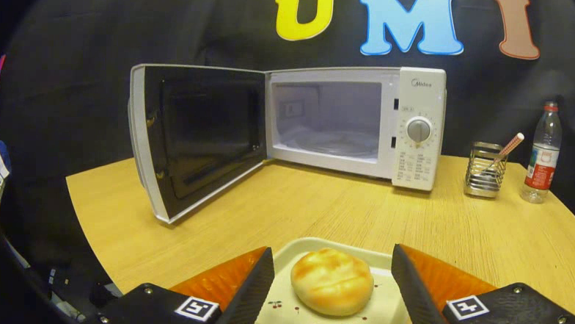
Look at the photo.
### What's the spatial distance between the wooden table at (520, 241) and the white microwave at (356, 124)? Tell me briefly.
distance from the wooden table at (520, 241) to the white microwave at (356, 124) is roughly 56.3 centimetres

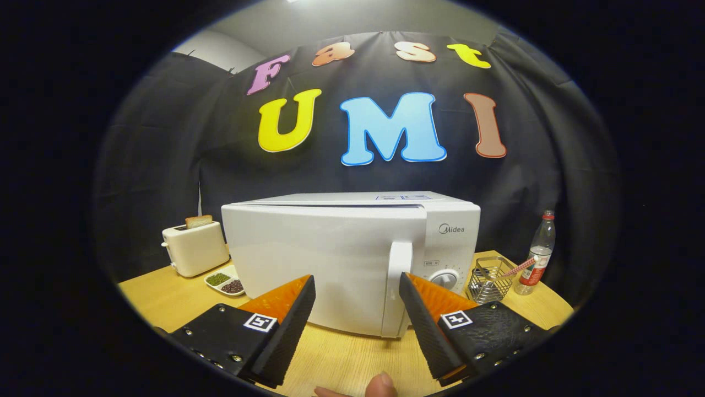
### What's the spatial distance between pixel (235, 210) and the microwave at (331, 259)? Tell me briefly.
distance from pixel (235, 210) to the microwave at (331, 259) is roughly 16.2 centimetres

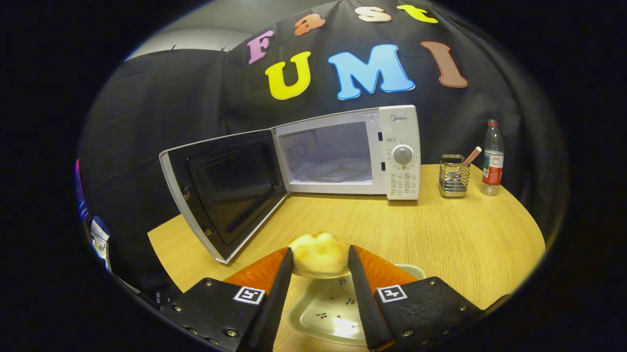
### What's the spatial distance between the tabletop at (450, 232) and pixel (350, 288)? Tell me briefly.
distance from the tabletop at (450, 232) to pixel (350, 288) is roughly 21.8 centimetres

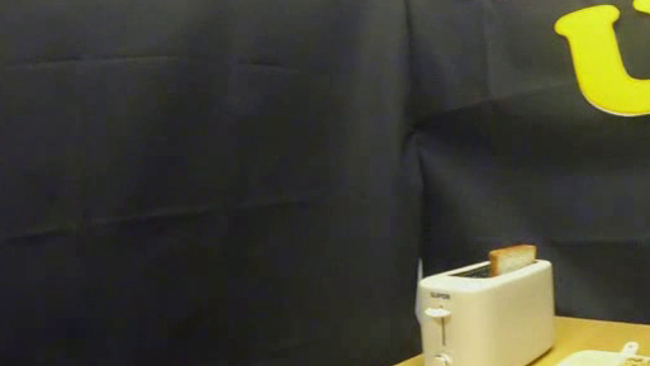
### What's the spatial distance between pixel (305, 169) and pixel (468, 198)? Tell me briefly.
distance from pixel (305, 169) to pixel (468, 198) is roughly 37.0 centimetres

